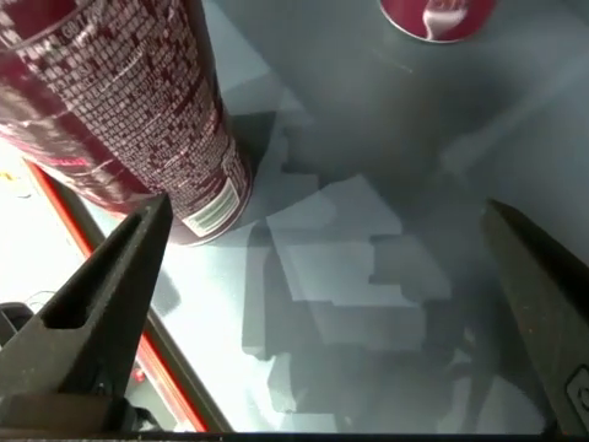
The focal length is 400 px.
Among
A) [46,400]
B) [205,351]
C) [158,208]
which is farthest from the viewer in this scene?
[205,351]

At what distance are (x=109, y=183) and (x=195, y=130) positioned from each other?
2.7 cm

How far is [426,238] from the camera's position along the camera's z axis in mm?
206

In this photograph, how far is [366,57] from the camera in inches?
9.17

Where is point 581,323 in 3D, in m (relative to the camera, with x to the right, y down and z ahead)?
(0.055, 0.020, 0.076)

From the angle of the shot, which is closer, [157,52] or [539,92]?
[157,52]

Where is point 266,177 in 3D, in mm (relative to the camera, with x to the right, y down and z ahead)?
(-15, -24, 218)

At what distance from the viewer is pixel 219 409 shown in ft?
0.624

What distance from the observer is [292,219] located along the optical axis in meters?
0.210

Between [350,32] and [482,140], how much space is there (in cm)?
10.0

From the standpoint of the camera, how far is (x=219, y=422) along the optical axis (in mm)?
192

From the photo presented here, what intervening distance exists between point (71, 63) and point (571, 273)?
0.105 meters

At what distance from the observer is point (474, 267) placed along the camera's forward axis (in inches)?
7.93

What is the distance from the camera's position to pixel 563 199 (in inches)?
8.18

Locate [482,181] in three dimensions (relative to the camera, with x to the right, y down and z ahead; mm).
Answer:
(101, -21, 212)

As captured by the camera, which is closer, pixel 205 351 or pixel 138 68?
pixel 138 68

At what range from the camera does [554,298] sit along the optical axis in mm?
83

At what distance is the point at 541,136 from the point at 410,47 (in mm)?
89

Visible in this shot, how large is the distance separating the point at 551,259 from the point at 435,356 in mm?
117

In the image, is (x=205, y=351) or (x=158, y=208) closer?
(x=158, y=208)

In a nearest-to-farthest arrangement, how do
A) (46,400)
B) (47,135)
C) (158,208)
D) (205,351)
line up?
(46,400) < (47,135) < (158,208) < (205,351)

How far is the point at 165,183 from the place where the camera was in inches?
4.71
